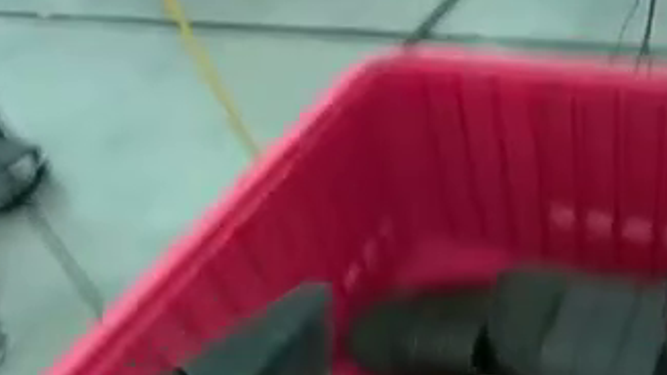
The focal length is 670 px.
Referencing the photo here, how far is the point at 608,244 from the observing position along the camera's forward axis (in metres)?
0.518

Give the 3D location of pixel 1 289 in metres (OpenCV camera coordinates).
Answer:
(-1.023, 0.321, 2.246)

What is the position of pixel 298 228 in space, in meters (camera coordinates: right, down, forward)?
(-0.024, 0.030, 0.496)

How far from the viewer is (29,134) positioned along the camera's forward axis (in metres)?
3.104

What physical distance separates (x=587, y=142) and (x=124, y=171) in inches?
92.99

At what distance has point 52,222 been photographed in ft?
8.163

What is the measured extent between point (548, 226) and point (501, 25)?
2.344m

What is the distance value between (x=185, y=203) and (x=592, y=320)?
204.4 centimetres

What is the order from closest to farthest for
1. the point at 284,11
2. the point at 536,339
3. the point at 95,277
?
the point at 536,339 < the point at 95,277 < the point at 284,11

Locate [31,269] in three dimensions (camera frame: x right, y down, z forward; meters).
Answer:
(-0.953, 0.263, 2.294)

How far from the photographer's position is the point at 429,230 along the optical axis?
1.991ft

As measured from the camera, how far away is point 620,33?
241.2 centimetres

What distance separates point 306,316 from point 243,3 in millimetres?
3730

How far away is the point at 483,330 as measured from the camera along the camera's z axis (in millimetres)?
484

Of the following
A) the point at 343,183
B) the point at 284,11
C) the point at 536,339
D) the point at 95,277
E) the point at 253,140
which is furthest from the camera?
the point at 284,11

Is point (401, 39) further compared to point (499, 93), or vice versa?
point (401, 39)

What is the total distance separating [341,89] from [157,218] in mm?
1884

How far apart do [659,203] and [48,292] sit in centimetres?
204.8

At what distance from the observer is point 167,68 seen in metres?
3.304

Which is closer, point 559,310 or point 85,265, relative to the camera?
point 559,310

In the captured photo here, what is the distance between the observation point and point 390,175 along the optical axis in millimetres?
586

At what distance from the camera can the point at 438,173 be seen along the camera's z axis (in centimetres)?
57.0
